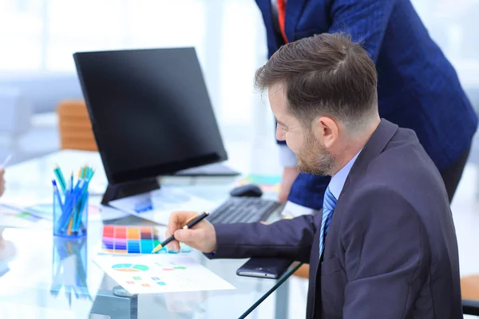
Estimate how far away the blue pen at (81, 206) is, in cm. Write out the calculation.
Edge pixels: (81, 177), (78, 235)
Real size across the view ≈ 12.5 cm
Size in the image = √((81 − 78)² + (235 − 177)²) = 58 px
Focal length ≈ 1210 px
Depth = focal length × real size / size in the image = 1210 × 12.5 / 58 = 260.8 cm
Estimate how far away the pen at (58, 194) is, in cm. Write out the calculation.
Edge pixels: (52, 179), (61, 209)
Real size across the view ≈ 6.8 cm
Size in the image = √((61 − 52)² + (209 − 179)²) = 31 px
Depth = focal length × real size / size in the image = 1210 × 6.8 / 31 = 265.4 cm
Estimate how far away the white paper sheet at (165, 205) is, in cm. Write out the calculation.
Edge pixels: (109, 202), (215, 207)
Real size across the view ≈ 25.7 cm
Size in the image = √((215 − 109)² + (207 − 202)²) = 106 px
Depth = focal length × real size / size in the image = 1210 × 25.7 / 106 = 293.4 cm
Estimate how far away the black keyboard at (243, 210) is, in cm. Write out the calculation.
Edge pixels: (212, 211), (278, 208)
Real size across the view ≈ 16.0 cm
Size in the image = √((278 − 212)² + (211 − 208)²) = 66 px
Depth = focal length × real size / size in the image = 1210 × 16.0 / 66 = 293.3 cm
